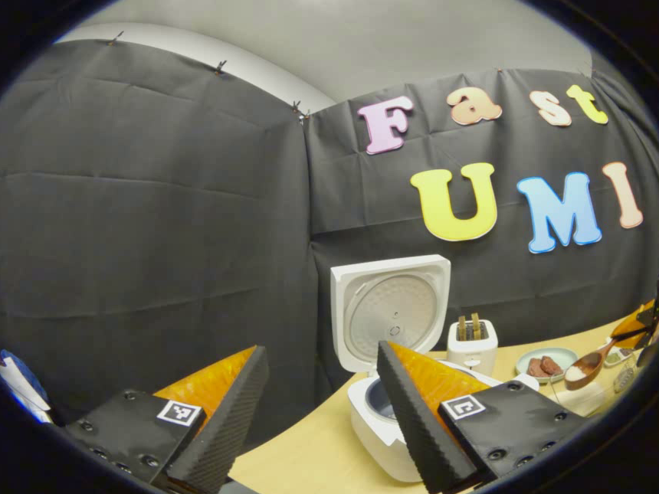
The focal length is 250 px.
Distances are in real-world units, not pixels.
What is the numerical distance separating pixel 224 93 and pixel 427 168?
3.197 feet

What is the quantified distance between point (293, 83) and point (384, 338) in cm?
294.4

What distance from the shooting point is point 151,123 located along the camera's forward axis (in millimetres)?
545

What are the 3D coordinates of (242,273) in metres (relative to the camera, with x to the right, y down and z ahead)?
(-0.318, 0.111, 0.855)

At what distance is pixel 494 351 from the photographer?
0.445m

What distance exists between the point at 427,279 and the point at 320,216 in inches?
32.84

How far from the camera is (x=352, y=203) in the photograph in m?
1.106

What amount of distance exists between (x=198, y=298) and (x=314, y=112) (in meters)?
1.449

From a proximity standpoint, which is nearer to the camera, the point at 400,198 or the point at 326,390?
the point at 400,198

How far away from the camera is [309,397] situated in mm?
1027

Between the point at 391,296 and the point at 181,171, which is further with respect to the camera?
the point at 181,171

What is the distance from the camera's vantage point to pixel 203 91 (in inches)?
28.44

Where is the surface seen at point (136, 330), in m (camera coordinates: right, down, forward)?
(-0.526, 0.271, 0.484)

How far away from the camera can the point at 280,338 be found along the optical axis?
3.145 feet

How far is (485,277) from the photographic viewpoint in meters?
0.774

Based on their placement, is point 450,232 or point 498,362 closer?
point 498,362

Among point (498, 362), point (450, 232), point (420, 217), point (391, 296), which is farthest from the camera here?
point (420, 217)

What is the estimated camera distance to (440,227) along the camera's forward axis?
0.866 m

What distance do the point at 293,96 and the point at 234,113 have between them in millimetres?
1729

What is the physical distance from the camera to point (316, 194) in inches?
48.83

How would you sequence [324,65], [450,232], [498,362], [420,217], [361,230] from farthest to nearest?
[324,65]
[361,230]
[420,217]
[450,232]
[498,362]

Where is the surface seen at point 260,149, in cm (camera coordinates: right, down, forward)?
(-31.3, -51.0, 101.6)

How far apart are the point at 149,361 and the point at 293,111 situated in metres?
1.593
